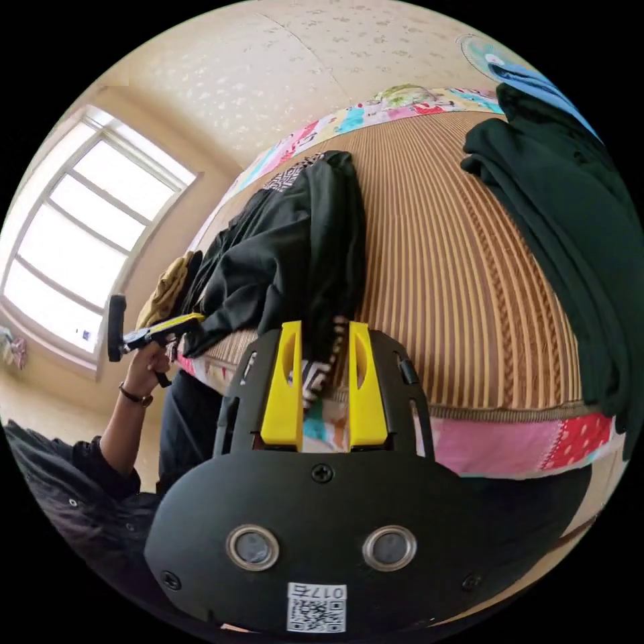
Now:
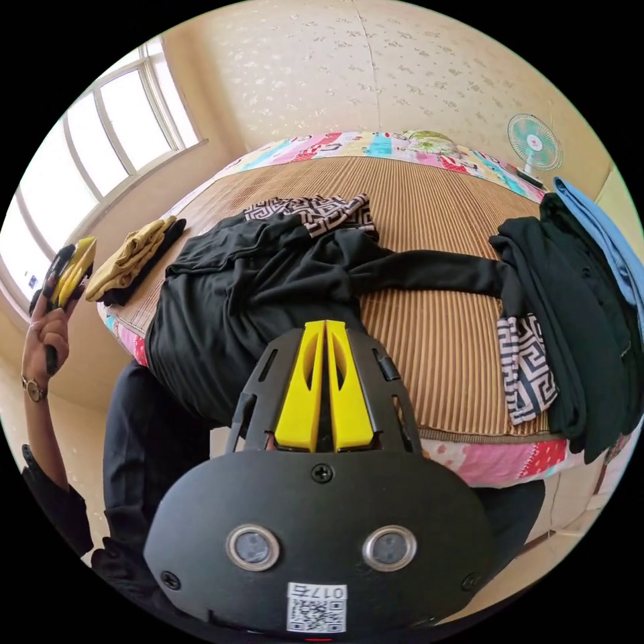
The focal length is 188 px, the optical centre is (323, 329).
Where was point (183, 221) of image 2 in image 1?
[199, 253]
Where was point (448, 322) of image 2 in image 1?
[413, 277]
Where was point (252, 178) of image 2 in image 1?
[247, 195]
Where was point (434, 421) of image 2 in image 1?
hidden
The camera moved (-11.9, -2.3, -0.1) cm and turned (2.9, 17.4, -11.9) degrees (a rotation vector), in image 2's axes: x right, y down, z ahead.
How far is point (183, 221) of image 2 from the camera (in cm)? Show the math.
Match in image 1: (199, 253)
Lens distortion: too large to triangulate
Estimated depth ≈ 50.3 cm
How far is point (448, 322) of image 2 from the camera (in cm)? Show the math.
Match in image 1: (413, 277)
Lens distortion: too large to triangulate
Estimated depth ≈ 21.7 cm
